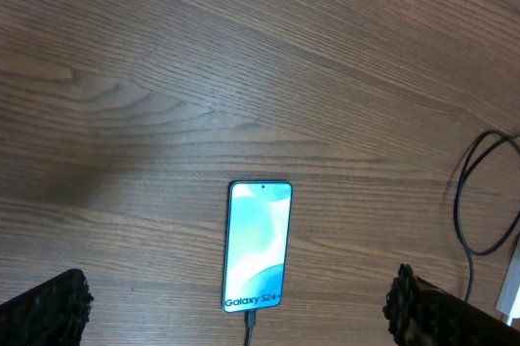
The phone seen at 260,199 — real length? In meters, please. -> 0.157m
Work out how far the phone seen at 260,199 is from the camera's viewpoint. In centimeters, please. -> 35.7cm
